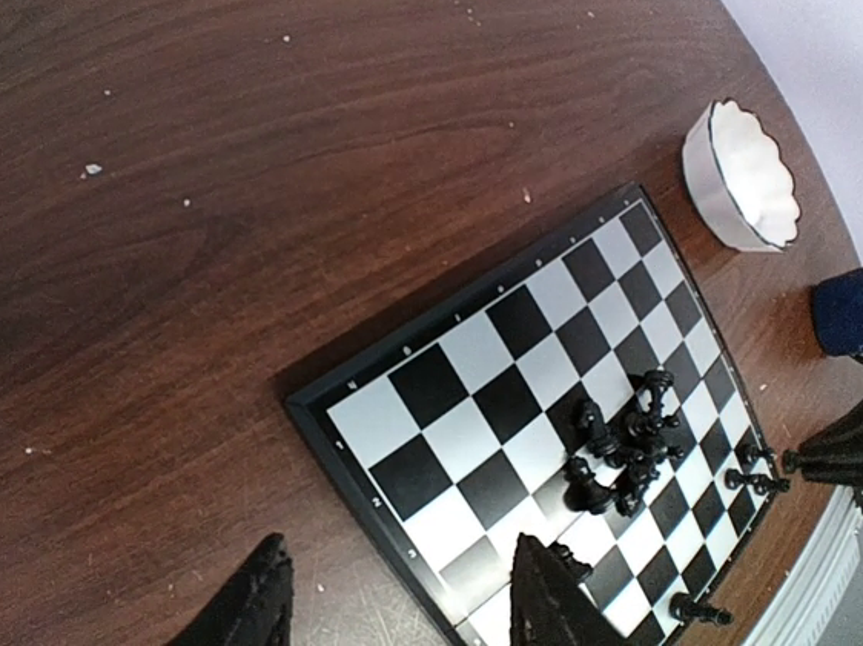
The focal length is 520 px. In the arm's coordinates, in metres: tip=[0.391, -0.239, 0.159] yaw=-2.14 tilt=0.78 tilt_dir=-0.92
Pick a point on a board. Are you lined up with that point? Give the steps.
Board: pixel (443, 435)
Spot straight below the gripper: (300, 493)
Error right in the picture ≈ 0.066 m
Error up in the picture ≈ 0.029 m
Picture right, in the arm's axes = (cos(yaw), sin(yaw)) = (cos(-2.14), sin(-2.14)) = (-0.539, -0.842)
Picture up, in the arm's axes = (-sin(yaw), cos(yaw)) = (0.842, -0.539)
Move = error right × picture right + error up × picture up = 0.066 × (-0.539, -0.842) + 0.029 × (0.842, -0.539) = (-0.011, -0.071) m
New position = tip + move = (0.391, -0.239) + (-0.011, -0.071) = (0.380, -0.310) m
Length of the move = √((-0.011)² + (-0.071)²) = 0.072 m
Lined up (within 0.02 m)? 0.072 ≥ 0.02, so no
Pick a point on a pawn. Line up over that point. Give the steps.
Pawn: pixel (685, 611)
Spot straight below the gripper: (300, 493)
Error right in the picture ≈ 0.237 m
Error up in the picture ≈ -0.096 m
Picture right, in the arm's axes = (cos(yaw), sin(yaw)) = (cos(-2.14), sin(-2.14)) = (-0.539, -0.842)
Picture up, in the arm's axes = (-sin(yaw), cos(yaw)) = (0.842, -0.539)
Move = error right × picture right + error up × picture up = 0.237 × (-0.539, -0.842) + (-0.096) × (0.842, -0.539) = (-0.209, -0.148) m
New position = tip + move = (0.391, -0.239) + (-0.209, -0.148) = (0.182, -0.387) m
Length of the move = √((-0.209)² + (-0.148)²) = 0.256 m
Lined up before the move (within 0.02 m)? 0.256 ≥ 0.02, so no
